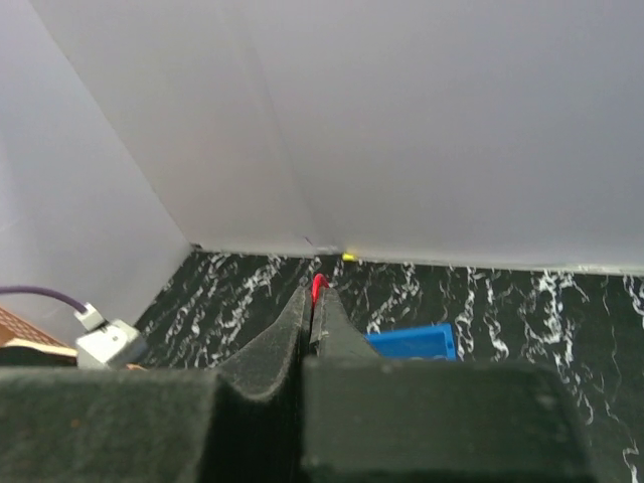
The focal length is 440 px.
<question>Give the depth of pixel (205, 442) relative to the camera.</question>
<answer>0.038 metres</answer>
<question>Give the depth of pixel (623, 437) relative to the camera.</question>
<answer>0.544 metres</answer>
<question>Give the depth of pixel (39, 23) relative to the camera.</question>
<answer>0.840 metres</answer>
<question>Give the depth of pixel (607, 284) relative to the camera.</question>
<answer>0.717 metres</answer>
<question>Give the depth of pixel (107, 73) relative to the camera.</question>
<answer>0.885 metres</answer>
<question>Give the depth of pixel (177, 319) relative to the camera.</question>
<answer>0.977 metres</answer>
